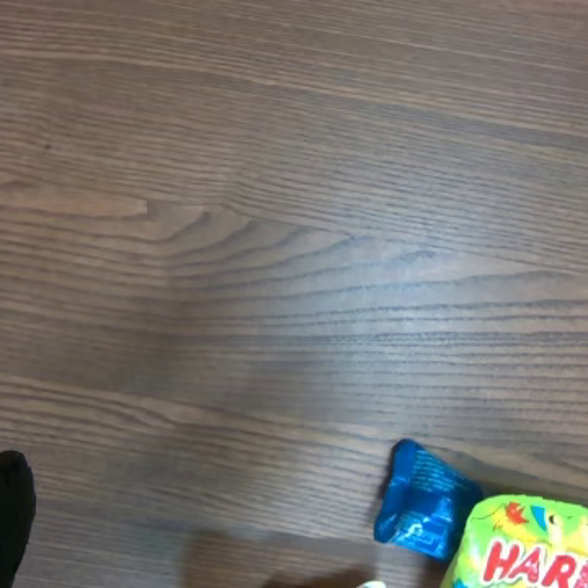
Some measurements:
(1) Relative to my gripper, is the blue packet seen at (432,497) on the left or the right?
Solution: Right
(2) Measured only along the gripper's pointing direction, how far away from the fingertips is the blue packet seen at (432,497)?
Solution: 6.2 in
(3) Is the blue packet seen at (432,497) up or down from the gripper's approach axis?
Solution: Down
